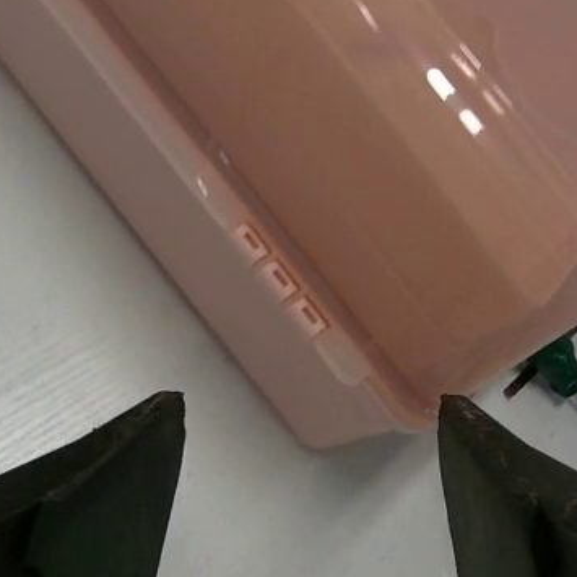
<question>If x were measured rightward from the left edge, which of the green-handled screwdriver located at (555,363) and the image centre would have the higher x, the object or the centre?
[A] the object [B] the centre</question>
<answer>[A]</answer>
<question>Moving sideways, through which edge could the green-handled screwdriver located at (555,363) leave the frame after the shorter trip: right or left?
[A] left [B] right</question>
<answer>[B]</answer>
